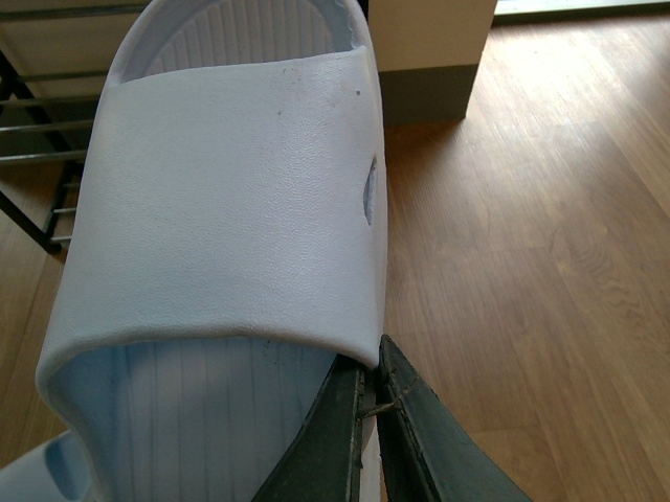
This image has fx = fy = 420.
Estimate the extra distance from the camera to the floor at <544, 263> compared with the held slide at <221, 209>.
[1] 0.528 m [2] 0.869 m [3] 0.320 m
[1]
Which lies at the greater depth: point <470, 334> or point <147, 89>?
[1] point <470, 334> [2] point <147, 89>
[1]
From the camera's viewpoint, is point <147, 117> closer in than point <403, 302>?
[1] No [2] Yes
[2]
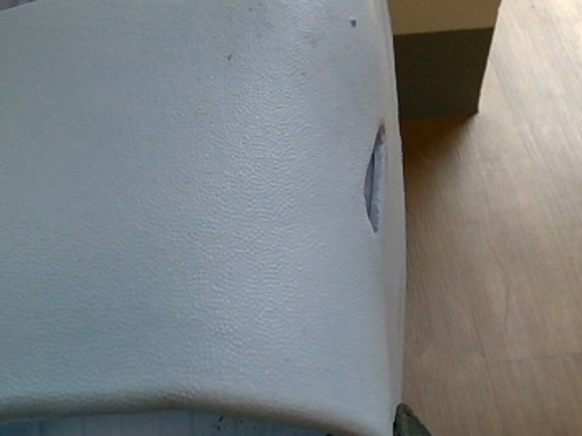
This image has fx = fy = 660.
Estimate the extra distance from the camera to point <322, 2> compared with point <153, 402>.
[1] 0.047 m [2] 0.031 m [3] 0.070 m [4] 0.106 m
[2]
Which lies at the greater depth: point <12, 272> or point <480, 171>?
[1] point <480, 171> [2] point <12, 272>
[1]
